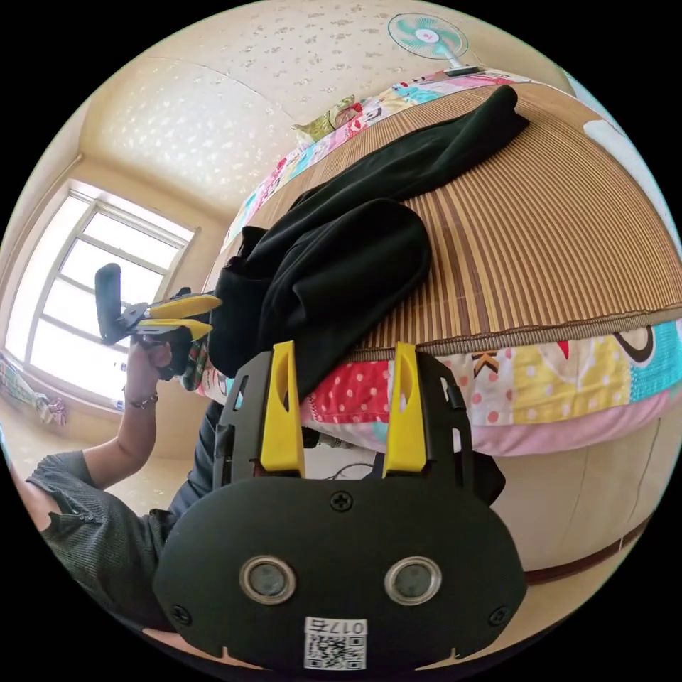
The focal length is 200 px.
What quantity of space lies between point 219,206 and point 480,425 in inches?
100.45

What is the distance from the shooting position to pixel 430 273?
0.628ft

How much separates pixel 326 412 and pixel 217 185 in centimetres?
231.0

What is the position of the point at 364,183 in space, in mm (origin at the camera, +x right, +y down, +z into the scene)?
(35, -249, 241)

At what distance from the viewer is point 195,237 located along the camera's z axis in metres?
1.552

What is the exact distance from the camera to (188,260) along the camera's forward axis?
5.006 feet

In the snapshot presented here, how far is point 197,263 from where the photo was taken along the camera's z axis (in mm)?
1589

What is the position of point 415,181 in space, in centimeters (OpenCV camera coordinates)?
(10.8, -24.2, 21.8)

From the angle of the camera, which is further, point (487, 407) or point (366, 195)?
point (366, 195)

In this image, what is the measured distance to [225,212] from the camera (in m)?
1.649

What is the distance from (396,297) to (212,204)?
8.026 ft

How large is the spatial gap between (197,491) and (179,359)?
44.8 centimetres

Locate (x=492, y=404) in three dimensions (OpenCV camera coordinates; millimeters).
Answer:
(122, 46, 130)

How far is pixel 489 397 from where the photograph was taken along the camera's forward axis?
0.434 feet

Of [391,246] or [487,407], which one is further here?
[391,246]

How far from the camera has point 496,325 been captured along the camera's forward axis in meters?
0.138

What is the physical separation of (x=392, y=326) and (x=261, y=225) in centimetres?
79.8

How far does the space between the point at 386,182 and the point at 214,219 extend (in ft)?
7.785

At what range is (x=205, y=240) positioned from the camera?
5.352ft

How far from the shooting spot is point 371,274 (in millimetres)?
191
